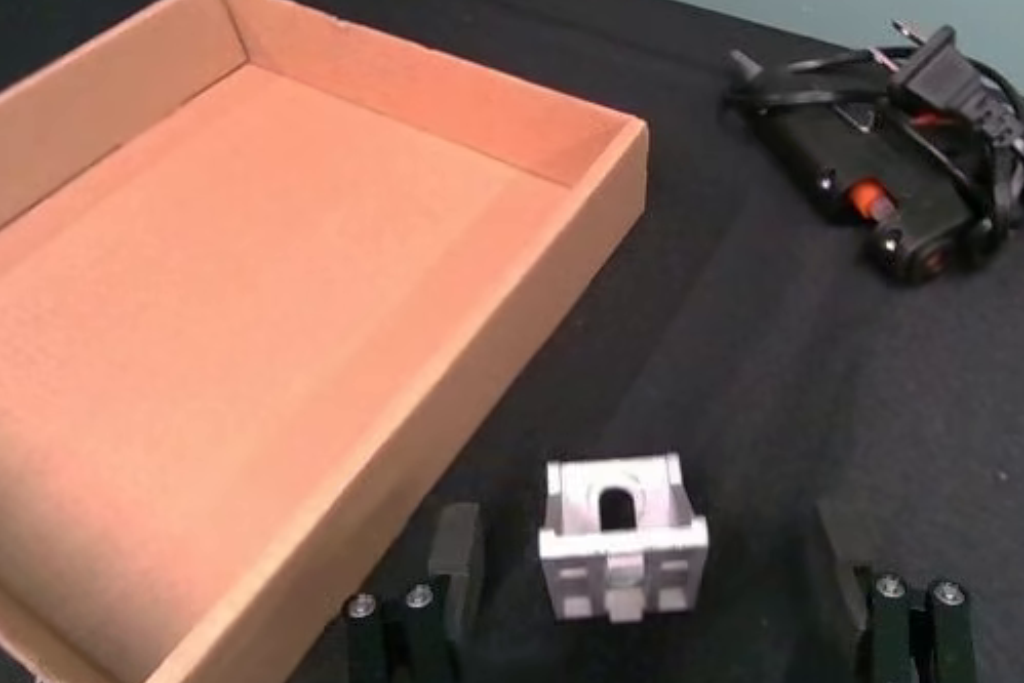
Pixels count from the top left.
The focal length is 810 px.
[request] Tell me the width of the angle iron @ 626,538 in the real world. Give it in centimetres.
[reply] 3.6 cm
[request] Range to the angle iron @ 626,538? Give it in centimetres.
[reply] 16.7 cm
